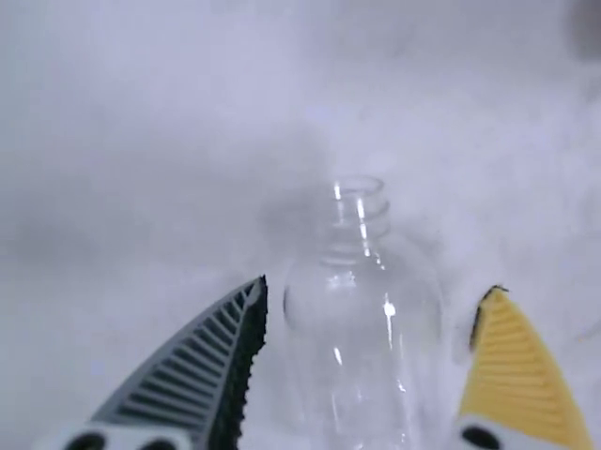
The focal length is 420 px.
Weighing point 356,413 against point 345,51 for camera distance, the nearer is point 345,51.
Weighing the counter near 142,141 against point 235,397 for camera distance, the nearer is point 235,397.
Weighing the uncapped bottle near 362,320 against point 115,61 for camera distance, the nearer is point 115,61.
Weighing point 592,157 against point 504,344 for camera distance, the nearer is point 504,344.
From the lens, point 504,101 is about 11.7 cm away.
